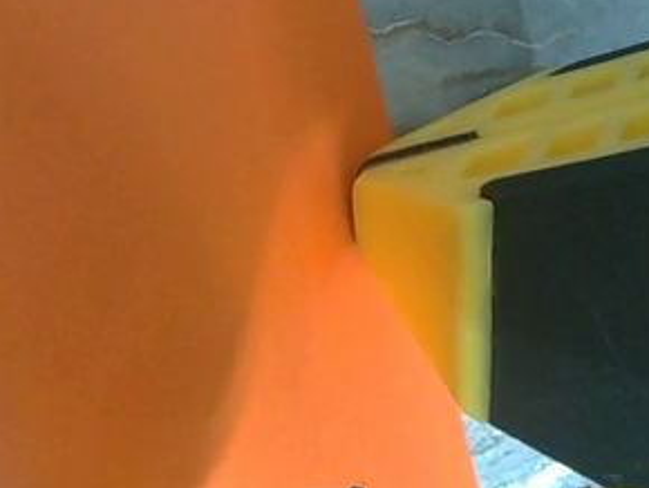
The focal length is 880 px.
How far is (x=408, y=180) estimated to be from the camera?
0.411 ft

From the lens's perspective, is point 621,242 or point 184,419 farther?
point 184,419

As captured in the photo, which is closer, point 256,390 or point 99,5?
point 99,5

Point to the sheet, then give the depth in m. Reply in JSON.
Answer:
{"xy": [48, 70], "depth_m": 0.112}

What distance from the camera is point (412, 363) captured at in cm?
16.0

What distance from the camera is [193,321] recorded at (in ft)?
0.43

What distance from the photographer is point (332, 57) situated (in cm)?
13.7

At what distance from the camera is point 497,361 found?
117 mm

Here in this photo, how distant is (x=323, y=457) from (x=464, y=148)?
59 mm

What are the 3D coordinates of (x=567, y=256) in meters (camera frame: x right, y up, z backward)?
(0.029, -0.002, -0.104)

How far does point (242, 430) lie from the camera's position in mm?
139

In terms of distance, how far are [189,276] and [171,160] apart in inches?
0.66

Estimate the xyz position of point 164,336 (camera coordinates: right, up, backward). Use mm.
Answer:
(-22, -13, -128)

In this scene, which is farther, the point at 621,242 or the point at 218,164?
the point at 218,164

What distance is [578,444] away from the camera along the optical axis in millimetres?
117

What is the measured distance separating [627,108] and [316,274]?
5.6cm

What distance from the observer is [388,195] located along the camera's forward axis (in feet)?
0.42

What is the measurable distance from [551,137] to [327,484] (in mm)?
72
